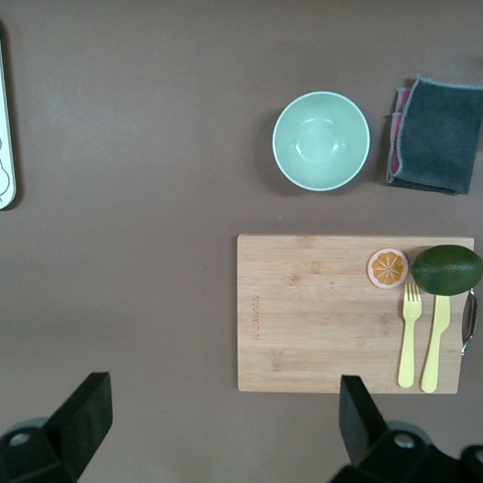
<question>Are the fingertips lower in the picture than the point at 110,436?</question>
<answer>no</answer>
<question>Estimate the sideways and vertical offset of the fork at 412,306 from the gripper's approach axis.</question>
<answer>23.5cm right, 7.3cm down</answer>
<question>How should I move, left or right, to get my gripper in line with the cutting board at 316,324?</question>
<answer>right</answer>
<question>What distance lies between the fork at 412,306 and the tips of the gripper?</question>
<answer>44.8cm</answer>
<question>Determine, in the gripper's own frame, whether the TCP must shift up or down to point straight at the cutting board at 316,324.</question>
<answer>down</answer>
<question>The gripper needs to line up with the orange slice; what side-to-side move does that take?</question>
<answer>20.0cm right</answer>
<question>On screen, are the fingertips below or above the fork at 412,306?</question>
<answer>below</answer>
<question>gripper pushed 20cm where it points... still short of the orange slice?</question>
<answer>yes</answer>
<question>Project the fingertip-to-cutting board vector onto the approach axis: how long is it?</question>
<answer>39.2cm</answer>
